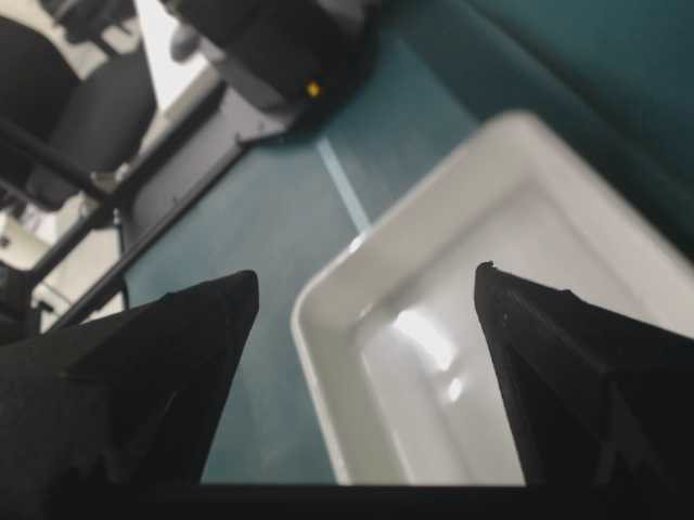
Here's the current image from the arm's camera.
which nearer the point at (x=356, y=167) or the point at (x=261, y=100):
the point at (x=356, y=167)
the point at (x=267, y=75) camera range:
0.727 m
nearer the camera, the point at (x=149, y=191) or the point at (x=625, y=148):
the point at (x=625, y=148)
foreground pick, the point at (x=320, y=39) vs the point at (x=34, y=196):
the point at (x=320, y=39)
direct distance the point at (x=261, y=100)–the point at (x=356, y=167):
0.196 m
